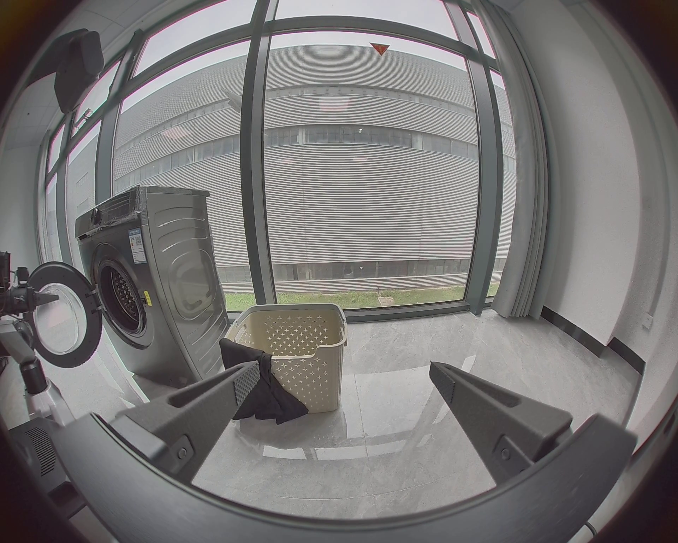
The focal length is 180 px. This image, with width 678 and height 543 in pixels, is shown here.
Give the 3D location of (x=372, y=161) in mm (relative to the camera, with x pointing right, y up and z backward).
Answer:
(191, 629, -948)

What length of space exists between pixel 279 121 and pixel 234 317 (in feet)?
4.10

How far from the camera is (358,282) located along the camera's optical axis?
3.846 ft

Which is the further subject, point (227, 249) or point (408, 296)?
point (408, 296)

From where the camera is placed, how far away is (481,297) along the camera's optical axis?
110.3 centimetres

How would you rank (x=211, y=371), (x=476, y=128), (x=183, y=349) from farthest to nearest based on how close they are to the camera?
(x=476, y=128) > (x=211, y=371) > (x=183, y=349)

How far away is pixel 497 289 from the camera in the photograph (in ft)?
3.57

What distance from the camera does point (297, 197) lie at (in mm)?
981

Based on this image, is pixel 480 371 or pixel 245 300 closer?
pixel 480 371

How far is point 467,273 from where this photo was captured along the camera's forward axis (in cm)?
121.9

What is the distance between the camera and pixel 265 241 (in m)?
1.01

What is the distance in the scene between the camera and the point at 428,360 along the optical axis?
813mm

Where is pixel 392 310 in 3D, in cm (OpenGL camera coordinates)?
(36.8, -26.8, -121.8)

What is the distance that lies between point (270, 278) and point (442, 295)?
1210 millimetres

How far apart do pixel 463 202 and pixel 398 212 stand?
1.627 ft

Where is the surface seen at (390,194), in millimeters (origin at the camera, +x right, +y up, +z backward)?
(299, 449, -1013)

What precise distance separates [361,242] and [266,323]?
0.69m

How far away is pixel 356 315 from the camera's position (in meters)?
1.18

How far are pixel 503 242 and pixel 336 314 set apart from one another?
1.30 metres

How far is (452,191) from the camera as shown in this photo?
1025 millimetres

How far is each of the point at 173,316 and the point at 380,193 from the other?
3.755 ft

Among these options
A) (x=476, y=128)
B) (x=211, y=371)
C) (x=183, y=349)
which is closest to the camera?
(x=183, y=349)
